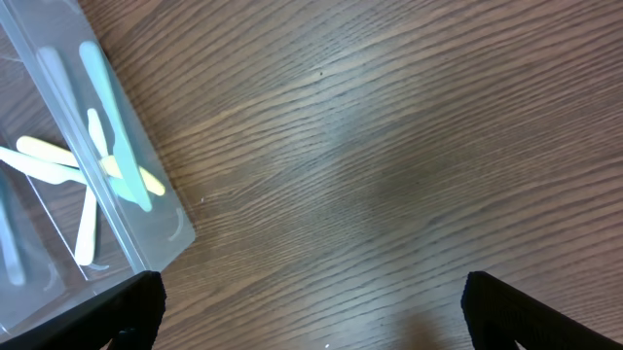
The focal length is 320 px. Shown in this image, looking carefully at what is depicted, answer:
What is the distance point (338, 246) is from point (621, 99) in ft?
0.843

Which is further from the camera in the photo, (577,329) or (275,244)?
(275,244)

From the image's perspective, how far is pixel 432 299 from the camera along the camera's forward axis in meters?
0.299

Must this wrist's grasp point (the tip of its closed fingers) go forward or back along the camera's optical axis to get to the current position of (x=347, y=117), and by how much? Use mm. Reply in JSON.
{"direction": "forward", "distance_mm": 187}

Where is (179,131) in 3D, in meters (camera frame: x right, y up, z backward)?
(-0.128, 0.042, -0.313)

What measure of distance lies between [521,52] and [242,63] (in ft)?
0.766

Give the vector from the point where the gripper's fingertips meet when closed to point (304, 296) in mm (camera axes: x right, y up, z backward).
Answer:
(-4, -90, -227)

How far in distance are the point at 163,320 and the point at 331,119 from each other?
0.974 feet

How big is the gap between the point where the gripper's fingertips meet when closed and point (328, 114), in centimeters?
21.0

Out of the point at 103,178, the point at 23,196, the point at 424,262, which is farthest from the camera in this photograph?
the point at 23,196

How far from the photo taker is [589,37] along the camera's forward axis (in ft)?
0.786

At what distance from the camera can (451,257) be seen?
28.9cm

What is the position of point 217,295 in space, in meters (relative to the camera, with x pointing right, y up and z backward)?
(-0.098, -0.131, -0.340)

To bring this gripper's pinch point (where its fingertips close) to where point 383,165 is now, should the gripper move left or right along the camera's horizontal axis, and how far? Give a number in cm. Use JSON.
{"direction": "right", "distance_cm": 6.7}

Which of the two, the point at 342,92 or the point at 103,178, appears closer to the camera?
the point at 103,178

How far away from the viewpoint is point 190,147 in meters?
0.314

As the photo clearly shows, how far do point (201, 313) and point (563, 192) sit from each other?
0.370m

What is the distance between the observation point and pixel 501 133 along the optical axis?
0.262 meters

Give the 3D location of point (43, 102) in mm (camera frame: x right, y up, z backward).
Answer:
(-284, 76, -334)

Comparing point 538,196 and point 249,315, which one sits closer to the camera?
point 538,196

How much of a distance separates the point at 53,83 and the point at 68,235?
0.696 ft

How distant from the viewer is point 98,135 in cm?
31.5

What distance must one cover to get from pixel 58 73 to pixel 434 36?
314 mm

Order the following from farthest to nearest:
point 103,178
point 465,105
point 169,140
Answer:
1. point 169,140
2. point 465,105
3. point 103,178

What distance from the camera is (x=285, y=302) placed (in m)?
0.327

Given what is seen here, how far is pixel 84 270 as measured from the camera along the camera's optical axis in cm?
36.4

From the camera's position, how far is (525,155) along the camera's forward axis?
10.32 inches
